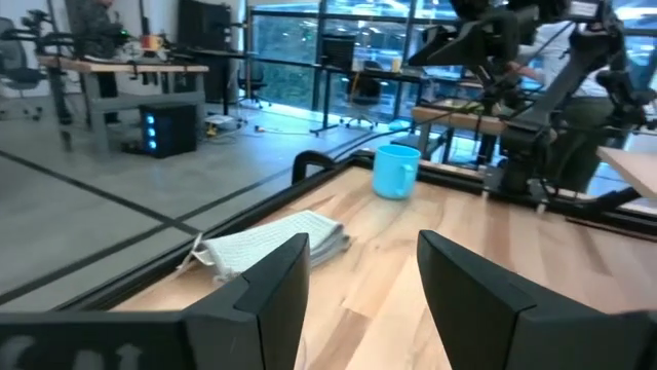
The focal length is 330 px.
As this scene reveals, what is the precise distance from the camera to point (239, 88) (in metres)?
5.557

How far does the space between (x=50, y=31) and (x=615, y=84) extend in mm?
4040

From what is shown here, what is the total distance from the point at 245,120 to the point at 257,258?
4891 mm

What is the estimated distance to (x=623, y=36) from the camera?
63.9 centimetres

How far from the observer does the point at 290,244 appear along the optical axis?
0.314 feet

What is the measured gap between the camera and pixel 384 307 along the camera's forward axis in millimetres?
364

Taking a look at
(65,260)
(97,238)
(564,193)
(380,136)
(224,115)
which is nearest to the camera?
(564,193)

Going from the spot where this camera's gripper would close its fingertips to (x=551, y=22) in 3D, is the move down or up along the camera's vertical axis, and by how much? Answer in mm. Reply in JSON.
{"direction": "up", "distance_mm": 287}

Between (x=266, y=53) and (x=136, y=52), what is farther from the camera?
(x=266, y=53)

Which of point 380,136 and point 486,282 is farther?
point 380,136

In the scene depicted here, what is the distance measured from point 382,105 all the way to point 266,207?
487.8 centimetres

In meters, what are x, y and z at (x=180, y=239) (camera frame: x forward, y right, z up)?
(1.980, -0.908, -0.307)

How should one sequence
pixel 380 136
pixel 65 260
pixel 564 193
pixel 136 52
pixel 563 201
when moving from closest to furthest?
pixel 563 201 < pixel 564 193 < pixel 65 260 < pixel 136 52 < pixel 380 136

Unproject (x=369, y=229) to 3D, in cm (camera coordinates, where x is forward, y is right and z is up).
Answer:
(52.8, 5.9, -6.5)

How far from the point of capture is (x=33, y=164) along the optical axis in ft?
9.315

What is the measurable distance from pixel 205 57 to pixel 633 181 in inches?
163.29

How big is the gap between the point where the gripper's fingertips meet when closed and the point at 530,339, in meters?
0.060

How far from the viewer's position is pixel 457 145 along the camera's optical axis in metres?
3.456

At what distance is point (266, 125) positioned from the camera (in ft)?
16.277

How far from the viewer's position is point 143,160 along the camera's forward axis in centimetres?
319.8

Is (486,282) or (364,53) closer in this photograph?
(486,282)

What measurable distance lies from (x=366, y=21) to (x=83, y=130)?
374.3cm

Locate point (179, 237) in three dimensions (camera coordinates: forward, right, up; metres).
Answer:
(2.004, -0.925, -0.299)

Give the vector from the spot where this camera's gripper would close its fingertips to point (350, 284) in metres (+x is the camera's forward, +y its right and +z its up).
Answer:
(0.287, 0.012, -0.095)

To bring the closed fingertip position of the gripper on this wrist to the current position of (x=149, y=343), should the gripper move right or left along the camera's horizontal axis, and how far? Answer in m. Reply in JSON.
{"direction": "left", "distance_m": 0.030}

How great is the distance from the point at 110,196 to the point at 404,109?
13.145 feet

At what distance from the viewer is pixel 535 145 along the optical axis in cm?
62.8
